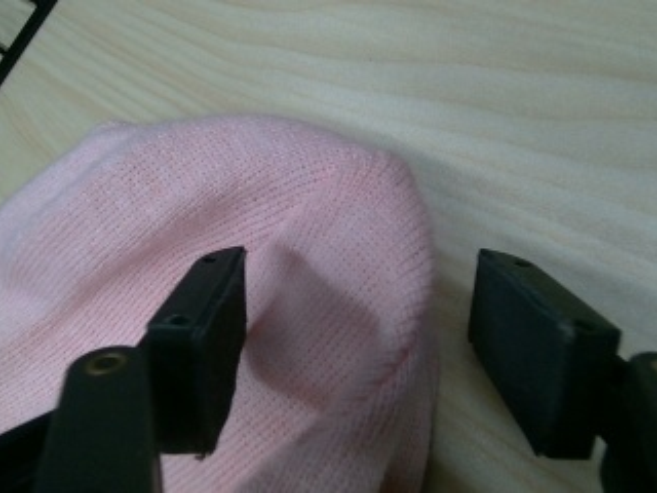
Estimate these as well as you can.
What's the camera depth reading for pixel (118, 229)? -> 11.1 centimeters
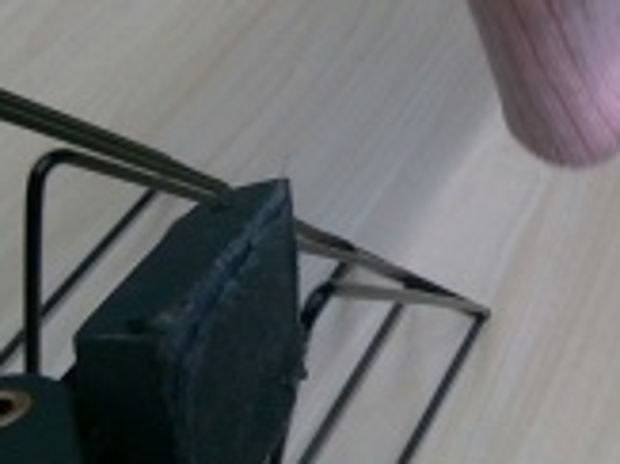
What's the camera depth reading for pixel (393, 5)? -> 44.2 centimeters
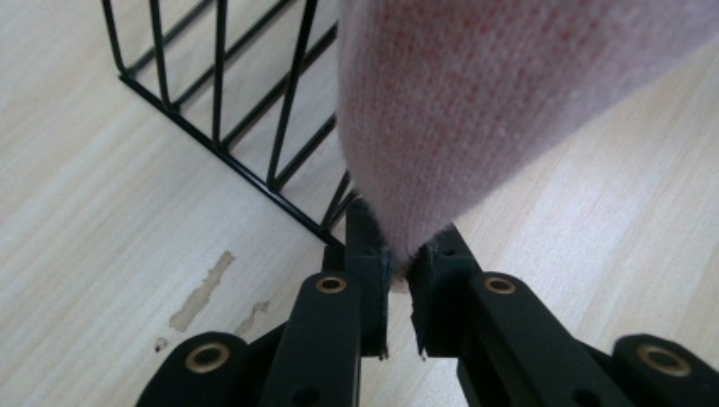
What's the camera depth reading for pixel (268, 138)? -> 18.1 centimeters
